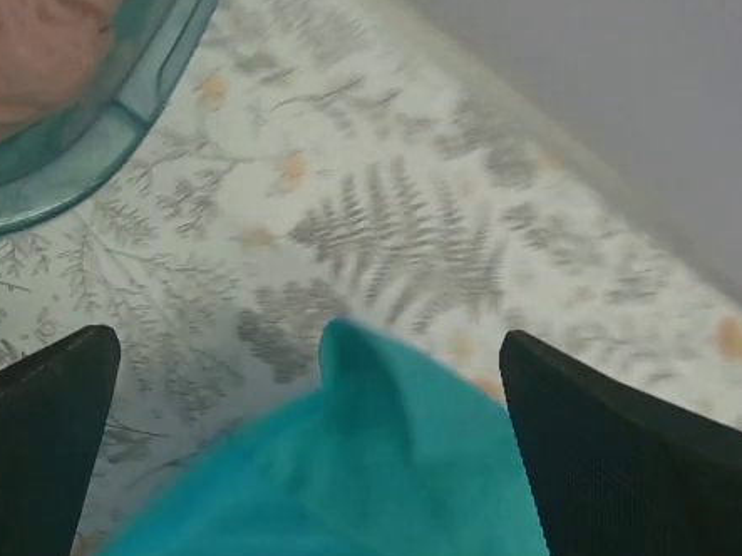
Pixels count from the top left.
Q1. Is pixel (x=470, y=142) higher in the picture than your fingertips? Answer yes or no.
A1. yes

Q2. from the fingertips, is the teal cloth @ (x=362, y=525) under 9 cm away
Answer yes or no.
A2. no

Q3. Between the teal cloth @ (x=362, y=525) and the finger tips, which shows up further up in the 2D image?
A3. the finger tips

